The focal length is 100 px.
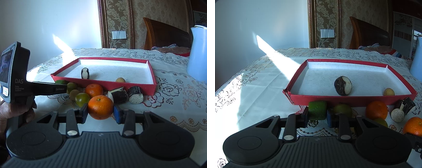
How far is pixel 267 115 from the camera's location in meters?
0.164

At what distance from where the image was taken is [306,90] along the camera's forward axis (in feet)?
0.758

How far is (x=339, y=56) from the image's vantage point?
465 millimetres

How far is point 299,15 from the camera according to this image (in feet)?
2.222

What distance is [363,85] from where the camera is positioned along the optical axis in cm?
24.0

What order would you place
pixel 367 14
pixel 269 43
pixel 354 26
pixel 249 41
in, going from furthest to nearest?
pixel 367 14, pixel 354 26, pixel 269 43, pixel 249 41

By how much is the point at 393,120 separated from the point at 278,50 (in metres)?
0.748

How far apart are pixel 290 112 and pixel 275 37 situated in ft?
2.488

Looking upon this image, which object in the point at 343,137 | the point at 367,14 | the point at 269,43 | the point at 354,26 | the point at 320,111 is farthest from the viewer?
the point at 367,14

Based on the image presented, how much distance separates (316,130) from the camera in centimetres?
14.3

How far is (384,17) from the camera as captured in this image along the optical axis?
1494 millimetres

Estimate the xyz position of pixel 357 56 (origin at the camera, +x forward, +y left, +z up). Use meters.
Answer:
(0.465, -0.213, 0.154)

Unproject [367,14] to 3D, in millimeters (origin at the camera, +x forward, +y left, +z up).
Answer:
(1140, -874, 1239)

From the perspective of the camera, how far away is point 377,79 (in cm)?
26.2

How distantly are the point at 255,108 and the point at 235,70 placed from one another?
735 mm

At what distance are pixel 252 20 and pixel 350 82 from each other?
84.5 centimetres

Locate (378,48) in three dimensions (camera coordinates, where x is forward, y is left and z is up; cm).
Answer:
(113.2, -90.8, 54.8)

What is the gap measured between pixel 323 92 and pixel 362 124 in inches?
6.01

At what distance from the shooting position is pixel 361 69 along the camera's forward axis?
31.7 centimetres

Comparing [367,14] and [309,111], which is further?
[367,14]

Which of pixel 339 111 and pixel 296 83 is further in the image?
pixel 296 83

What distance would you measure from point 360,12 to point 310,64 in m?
1.430

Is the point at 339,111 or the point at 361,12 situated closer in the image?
the point at 339,111
